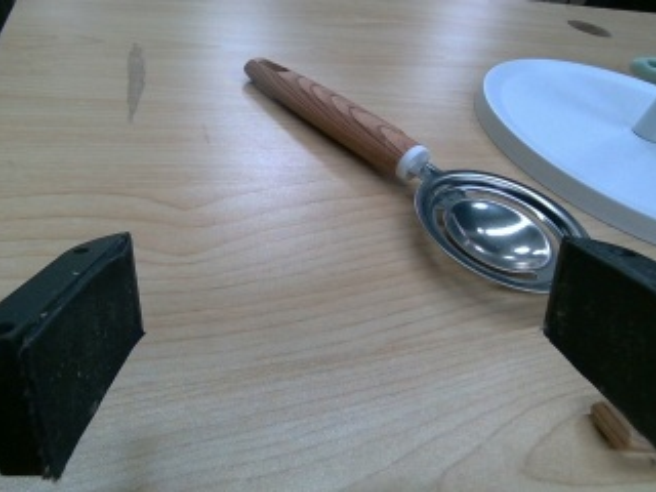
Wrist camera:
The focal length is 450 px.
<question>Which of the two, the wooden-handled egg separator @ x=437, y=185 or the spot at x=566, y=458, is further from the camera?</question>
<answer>the wooden-handled egg separator @ x=437, y=185</answer>
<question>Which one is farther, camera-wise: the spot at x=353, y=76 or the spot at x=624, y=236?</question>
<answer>the spot at x=353, y=76</answer>
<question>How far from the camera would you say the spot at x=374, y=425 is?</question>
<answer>approx. 0.126 m</answer>
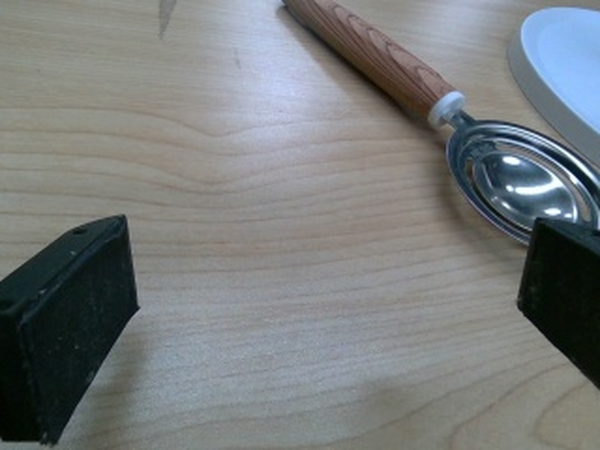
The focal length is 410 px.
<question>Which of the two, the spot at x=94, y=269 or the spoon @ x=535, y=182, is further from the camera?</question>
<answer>the spoon @ x=535, y=182</answer>
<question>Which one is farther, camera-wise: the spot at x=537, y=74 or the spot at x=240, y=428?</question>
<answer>the spot at x=537, y=74</answer>
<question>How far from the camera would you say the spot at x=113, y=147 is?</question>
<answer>approx. 0.141 m</answer>
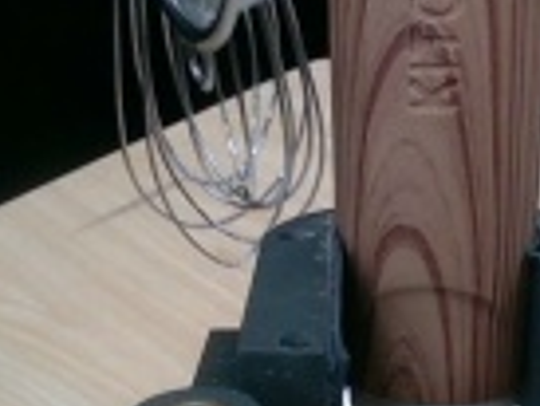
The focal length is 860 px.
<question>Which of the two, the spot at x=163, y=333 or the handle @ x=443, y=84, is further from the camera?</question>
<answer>the spot at x=163, y=333</answer>
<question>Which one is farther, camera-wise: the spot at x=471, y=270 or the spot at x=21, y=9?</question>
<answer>the spot at x=21, y=9</answer>
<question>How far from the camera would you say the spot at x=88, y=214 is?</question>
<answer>approx. 0.553 m</answer>
